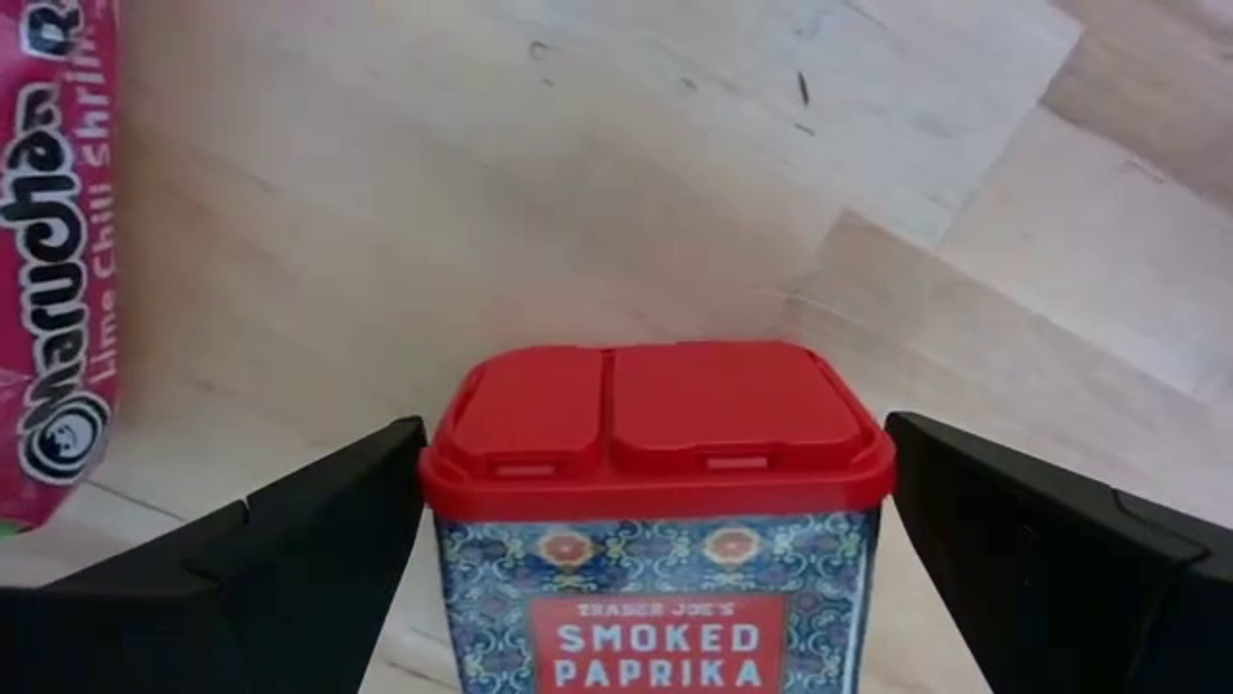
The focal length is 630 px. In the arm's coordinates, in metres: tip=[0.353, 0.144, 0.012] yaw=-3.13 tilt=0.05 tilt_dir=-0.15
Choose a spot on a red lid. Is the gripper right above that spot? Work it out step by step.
Red lid: at (690, 430)
Going straight down, the gripper lands at: (674, 449)
Gap right in the picture ≈ 0.000 m
Gap up in the picture ≈ 0.014 m
Picture right, in the arm's axes = (cos(yaw), sin(yaw)) = (cos(-3.13), sin(-3.13)) = (-1.000, -0.012)
Picture up, in the arm's axes = (-sin(yaw), cos(yaw)) = (0.012, -1.000)
Move = gap right × picture right + gap up × picture up = 0.000 × (-1.000, -0.012) + 0.014 × (0.012, -1.000) = (0.000, -0.014) m
Goal = tip + move = (0.353, 0.144) + (0.000, -0.014) = (0.353, 0.130) m
Length of the move = √(0.000² + (-0.014)²) = 0.014 m
Lined up (within 0.02 m)? 0.014 < 0.02, so yes
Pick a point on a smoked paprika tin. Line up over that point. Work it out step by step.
Smoked paprika tin: at (657, 479)
Going straight down, the gripper lands at: (674, 449)
Gap right in the picture ≈ -0.004 m
Gap up in the picture ≈ 0.010 m (measured parallel to the ground, though from here the point appears below the landing spot)
Picture right, in the arm's axes = (cos(yaw), sin(yaw)) = (cos(-3.13), sin(-3.13)) = (-1.000, -0.012)
Picture up, in the arm's axes = (-sin(yaw), cos(yaw)) = (0.012, -1.000)
Move = gap right × picture right + gap up × picture up = -0.004 × (-1.000, -0.012) + 0.010 × (0.012, -1.000) = (0.004, -0.010) m
Goal = tip + move = (0.353, 0.144) + (0.004, -0.010) = (0.357, 0.134) m
Length of the move = √(0.004² + (-0.010)²) = 0.011 m
Lined up already (within 0.02 m)? 0.011 < 0.02, so yes
